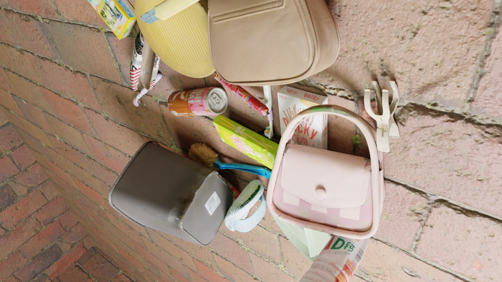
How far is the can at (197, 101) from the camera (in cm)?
76.9
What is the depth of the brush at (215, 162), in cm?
86.4
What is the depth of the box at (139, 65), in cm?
81.0
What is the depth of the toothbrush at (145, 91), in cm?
91.1
